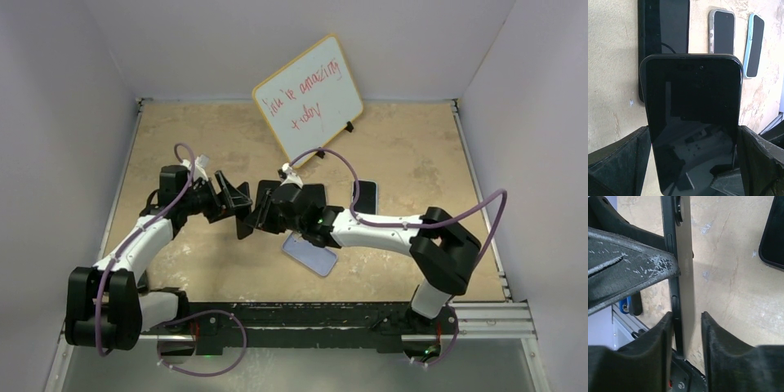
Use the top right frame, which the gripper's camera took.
depth from camera for the black phone seen at (691, 102)
In m, please. Answer: 0.130
What's the camera's distance to the spot at pixel (629, 10) (m)? Answer: 0.200
how much further is the spot at pixel (760, 80) than the spot at pixel (683, 41) from the cam
In m, please. Answer: 0.272
What depth does the camera see the spot at pixel (630, 118) at (m)? Answer: 0.226
Give me the range from the camera to the spot at pixel (662, 174). In m, please. Answer: 0.159
In this picture, how far from the camera is the spot at pixel (718, 98) (m)? Answer: 0.126
is the spot at pixel (742, 148) closer than 0.07 metres to the camera Answer: no
